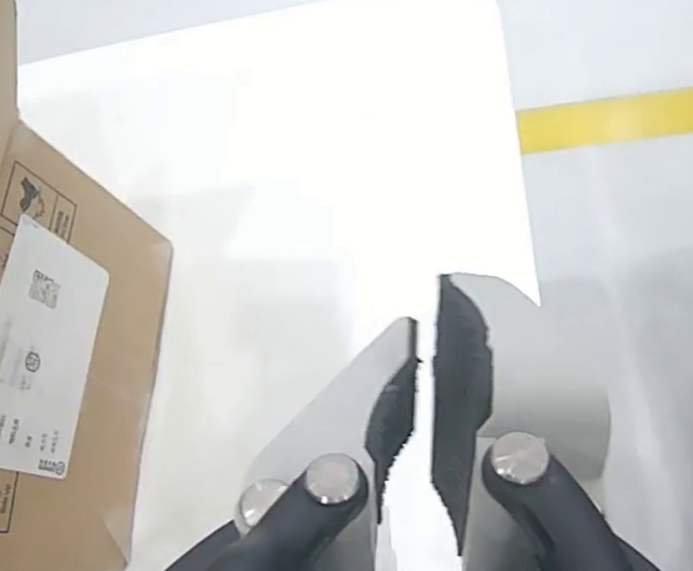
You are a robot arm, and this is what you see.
closer to viewer the point at (518,173) vs the point at (317,93)	point at (518,173)
nearest pick (the point at (149,519), the point at (326,66))	point at (149,519)
lens-to-point at (393,214) distance (millimeters)	441
camera depth of the point at (391,164) (millimeters)	457
